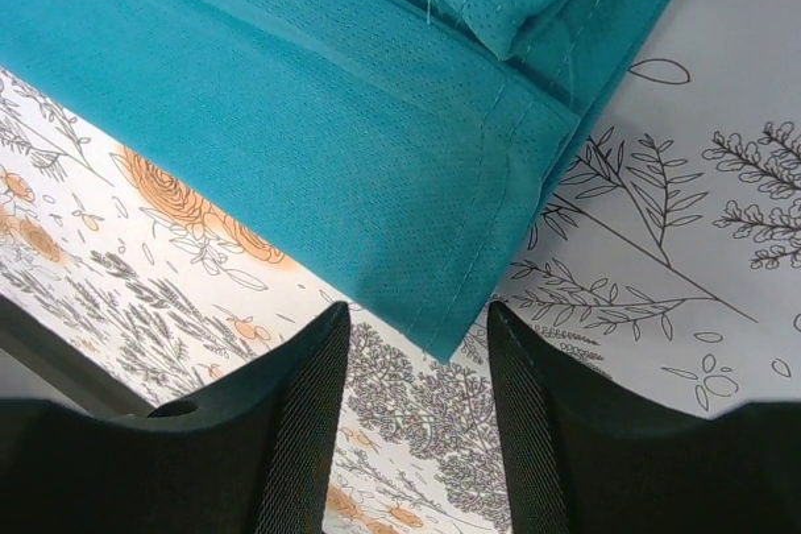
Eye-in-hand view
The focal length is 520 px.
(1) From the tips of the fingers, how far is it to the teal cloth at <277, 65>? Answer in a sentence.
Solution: Right now, the teal cloth at <277, 65> is 8cm from the gripper tips.
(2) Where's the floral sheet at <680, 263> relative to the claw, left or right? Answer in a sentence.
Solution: With respect to the fingers, the floral sheet at <680, 263> is located on the right.
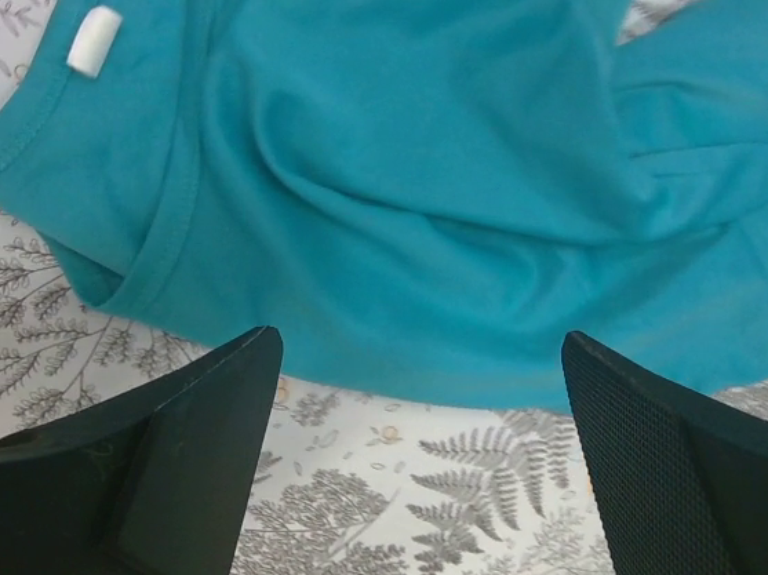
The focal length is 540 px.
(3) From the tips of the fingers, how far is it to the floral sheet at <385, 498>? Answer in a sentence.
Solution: Right now, the floral sheet at <385, 498> is 18cm from the gripper tips.
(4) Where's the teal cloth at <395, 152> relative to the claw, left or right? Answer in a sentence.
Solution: With respect to the fingers, the teal cloth at <395, 152> is located on the left.
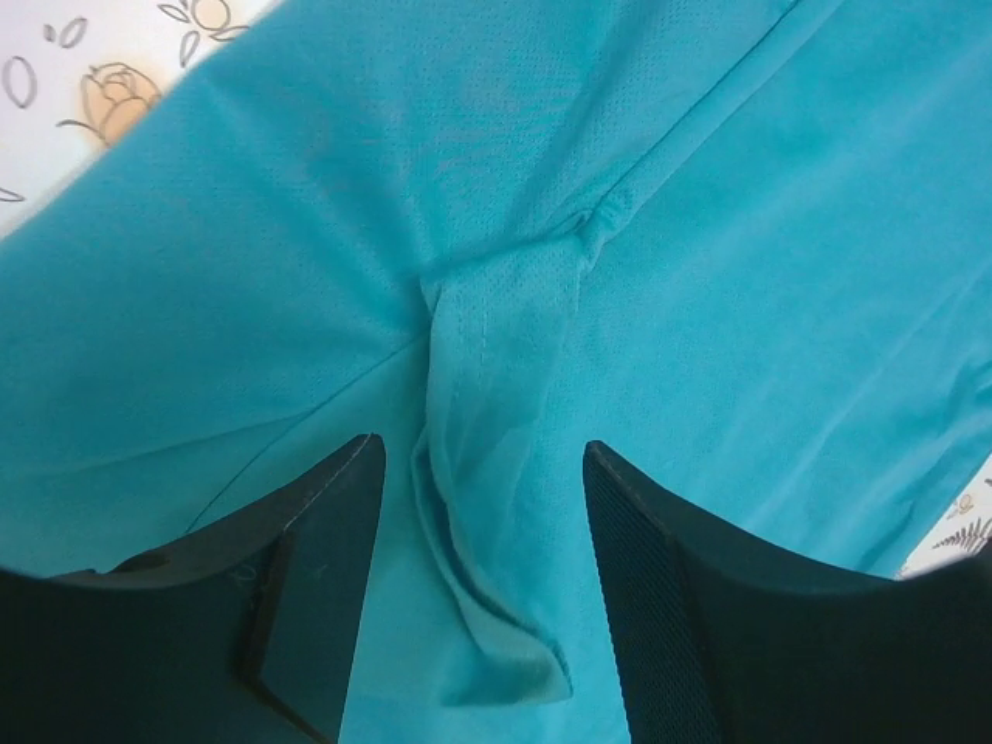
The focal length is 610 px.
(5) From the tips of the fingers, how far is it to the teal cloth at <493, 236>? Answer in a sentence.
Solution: Right now, the teal cloth at <493, 236> is 6cm from the gripper tips.
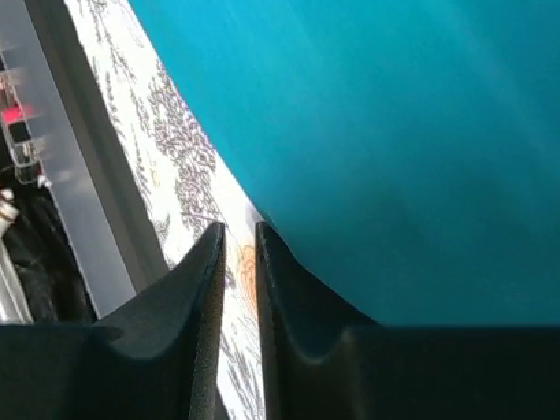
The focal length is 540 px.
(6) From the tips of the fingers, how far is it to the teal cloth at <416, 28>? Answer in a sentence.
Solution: Right now, the teal cloth at <416, 28> is 8cm from the gripper tips.
